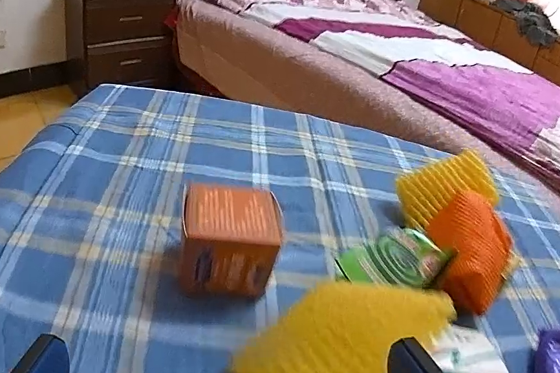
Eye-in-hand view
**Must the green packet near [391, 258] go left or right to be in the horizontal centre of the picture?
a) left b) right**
a

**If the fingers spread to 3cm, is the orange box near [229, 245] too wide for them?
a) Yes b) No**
a

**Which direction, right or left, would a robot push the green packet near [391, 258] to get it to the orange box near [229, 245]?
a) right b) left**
b

